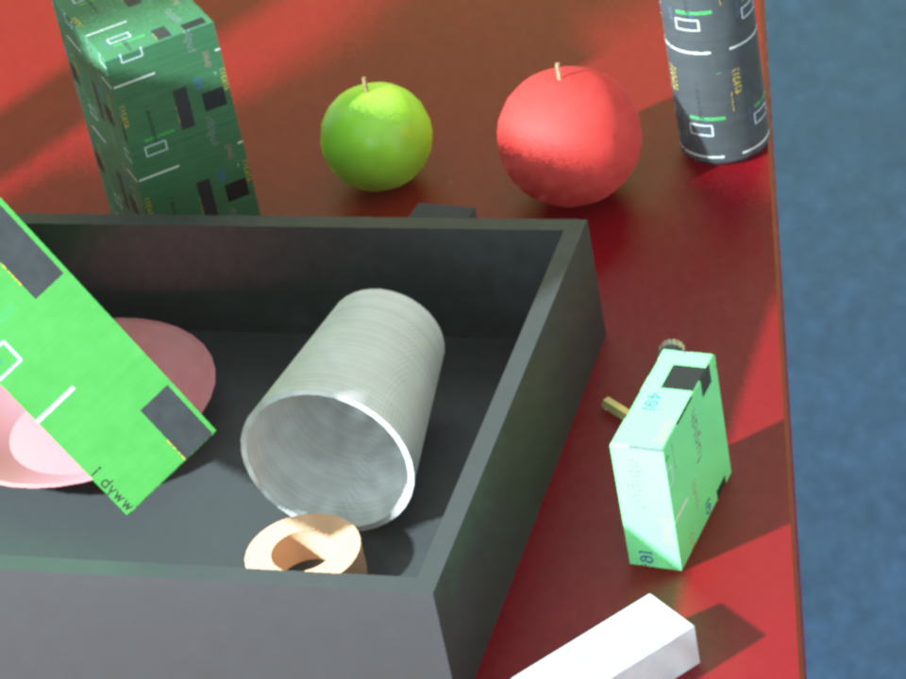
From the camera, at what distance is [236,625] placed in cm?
131.1

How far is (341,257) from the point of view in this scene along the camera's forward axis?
1.540 metres

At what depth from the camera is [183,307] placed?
1.592 meters

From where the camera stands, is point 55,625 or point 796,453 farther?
point 796,453

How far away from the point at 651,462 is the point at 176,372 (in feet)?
1.084

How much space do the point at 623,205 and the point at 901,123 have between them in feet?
5.385

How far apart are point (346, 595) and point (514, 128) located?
1.359 ft

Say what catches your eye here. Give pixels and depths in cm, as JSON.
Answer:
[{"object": "box", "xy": [157, 107], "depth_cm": 158.8}]

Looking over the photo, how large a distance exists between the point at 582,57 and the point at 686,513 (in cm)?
49.9

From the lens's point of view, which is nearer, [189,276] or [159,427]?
[159,427]

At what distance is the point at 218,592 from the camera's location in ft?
4.267

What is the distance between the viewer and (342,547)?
1387 mm

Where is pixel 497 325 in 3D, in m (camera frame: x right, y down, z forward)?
(0.024, -0.007, 1.539)

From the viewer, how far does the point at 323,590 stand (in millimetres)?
1282

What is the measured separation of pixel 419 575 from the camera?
1276 millimetres

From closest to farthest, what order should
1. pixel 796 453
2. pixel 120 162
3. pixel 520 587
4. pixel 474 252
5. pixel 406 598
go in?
pixel 406 598 < pixel 520 587 < pixel 474 252 < pixel 120 162 < pixel 796 453

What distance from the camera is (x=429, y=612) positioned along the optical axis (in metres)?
1.272

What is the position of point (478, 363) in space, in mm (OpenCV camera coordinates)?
(14, 13, 1528)
